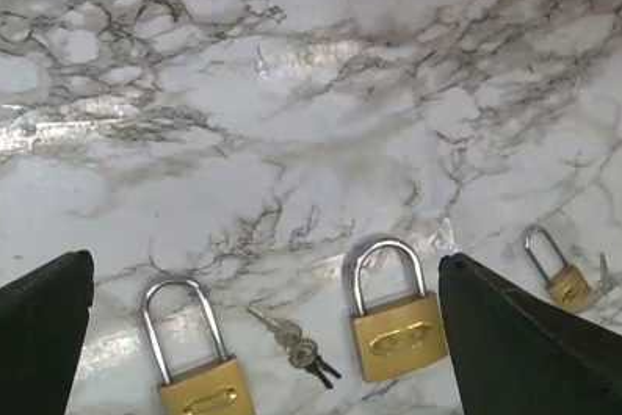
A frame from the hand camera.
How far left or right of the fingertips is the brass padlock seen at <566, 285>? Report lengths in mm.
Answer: right by 223 millimetres
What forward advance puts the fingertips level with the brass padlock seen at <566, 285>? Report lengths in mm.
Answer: roughly 168 millimetres
